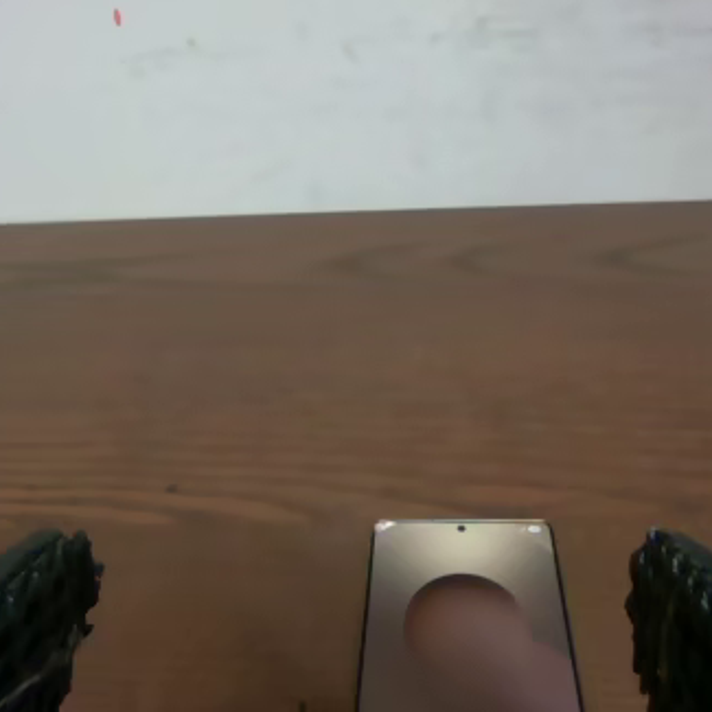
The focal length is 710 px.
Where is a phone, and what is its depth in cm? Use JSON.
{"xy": [467, 632], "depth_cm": 26.0}
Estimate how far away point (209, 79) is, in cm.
56.1
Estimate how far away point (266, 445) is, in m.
0.363
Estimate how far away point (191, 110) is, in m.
0.574
